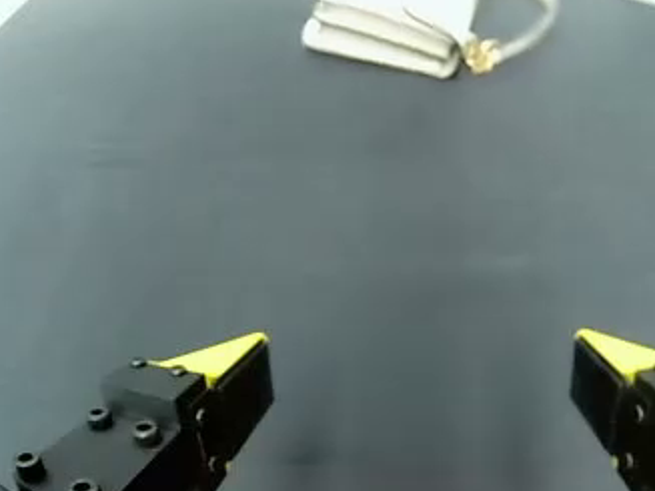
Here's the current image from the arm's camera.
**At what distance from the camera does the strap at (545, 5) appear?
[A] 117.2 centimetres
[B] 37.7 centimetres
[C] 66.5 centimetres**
B

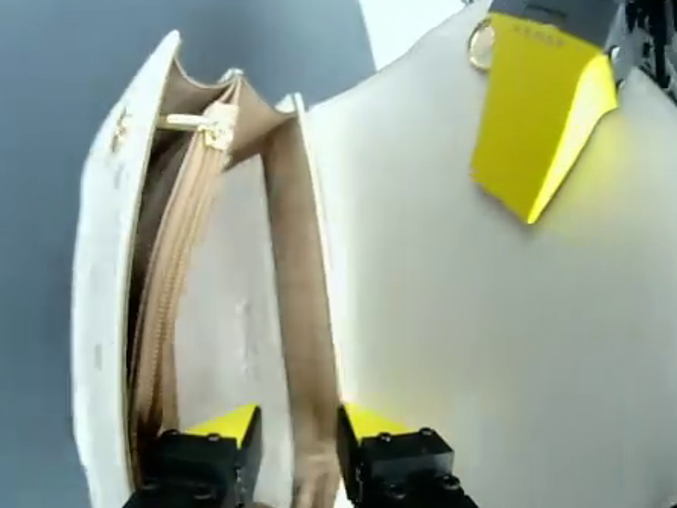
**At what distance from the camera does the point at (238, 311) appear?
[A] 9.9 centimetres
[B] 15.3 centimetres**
B

